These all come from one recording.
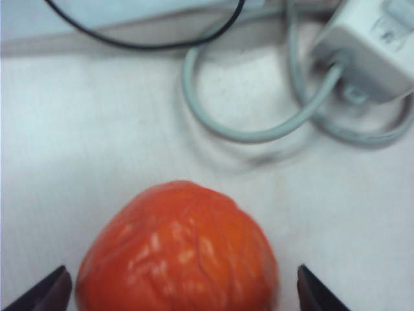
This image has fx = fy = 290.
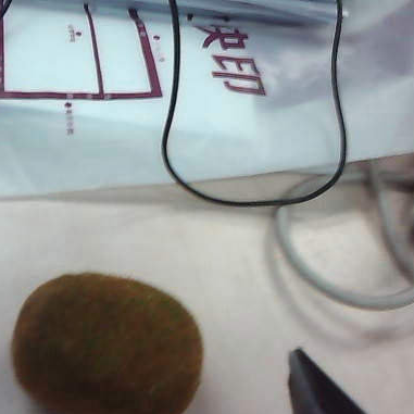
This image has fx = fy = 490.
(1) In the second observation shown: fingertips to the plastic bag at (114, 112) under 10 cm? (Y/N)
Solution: N
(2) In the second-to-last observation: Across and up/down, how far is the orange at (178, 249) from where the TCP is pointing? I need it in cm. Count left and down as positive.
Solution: 0.1, -1.1
